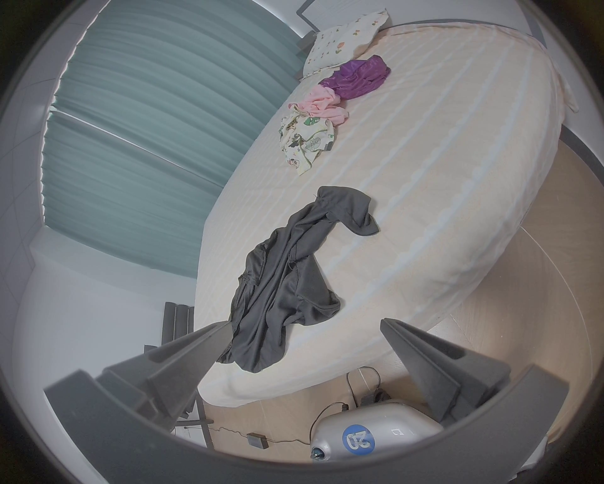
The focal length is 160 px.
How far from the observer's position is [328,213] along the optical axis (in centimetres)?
29.1

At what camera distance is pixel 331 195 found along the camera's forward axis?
10.68 inches

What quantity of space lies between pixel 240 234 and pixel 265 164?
349 millimetres

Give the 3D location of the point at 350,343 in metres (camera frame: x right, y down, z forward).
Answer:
(0.076, 0.159, 0.225)

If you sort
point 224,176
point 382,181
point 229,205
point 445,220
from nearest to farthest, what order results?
1. point 445,220
2. point 382,181
3. point 229,205
4. point 224,176

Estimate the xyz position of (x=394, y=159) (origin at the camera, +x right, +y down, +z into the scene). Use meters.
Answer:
(0.170, -0.153, 0.255)

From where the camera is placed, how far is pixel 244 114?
4.075 ft

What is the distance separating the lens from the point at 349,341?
225mm

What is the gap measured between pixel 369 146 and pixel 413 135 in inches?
3.71

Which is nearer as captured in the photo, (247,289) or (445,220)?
(445,220)

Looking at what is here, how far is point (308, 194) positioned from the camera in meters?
0.403

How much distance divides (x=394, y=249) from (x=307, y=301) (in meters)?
0.149

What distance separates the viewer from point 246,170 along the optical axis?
3.120 ft

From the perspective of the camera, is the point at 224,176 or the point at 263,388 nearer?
the point at 263,388

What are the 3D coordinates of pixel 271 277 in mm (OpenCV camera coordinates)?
(-75, 85, 392)

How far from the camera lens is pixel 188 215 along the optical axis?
1704mm

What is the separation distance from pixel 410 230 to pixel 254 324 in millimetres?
385

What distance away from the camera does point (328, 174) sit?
0.371m

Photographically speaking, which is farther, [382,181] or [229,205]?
[229,205]

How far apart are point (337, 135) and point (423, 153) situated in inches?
10.18

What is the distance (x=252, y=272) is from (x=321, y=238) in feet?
0.757

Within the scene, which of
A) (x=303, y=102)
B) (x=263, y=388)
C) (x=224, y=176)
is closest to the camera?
(x=263, y=388)

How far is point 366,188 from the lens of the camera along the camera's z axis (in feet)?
0.929
